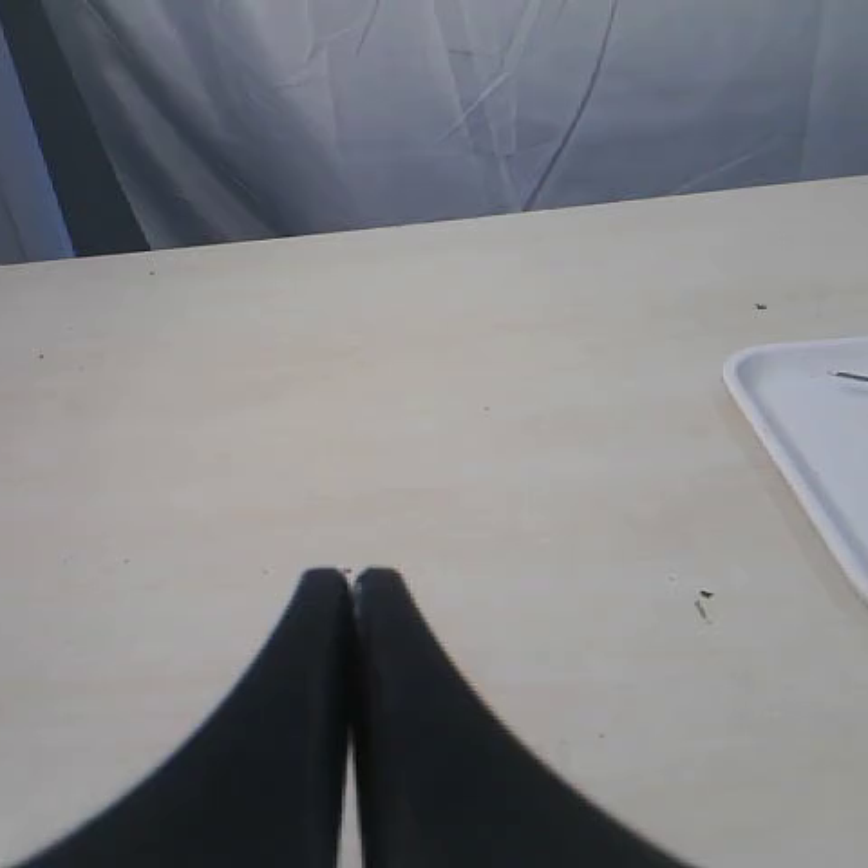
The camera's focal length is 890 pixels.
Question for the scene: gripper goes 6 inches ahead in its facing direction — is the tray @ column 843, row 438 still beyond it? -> Yes
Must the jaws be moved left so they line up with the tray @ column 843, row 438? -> No
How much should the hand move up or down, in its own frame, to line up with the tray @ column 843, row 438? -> Down: 3.5 inches
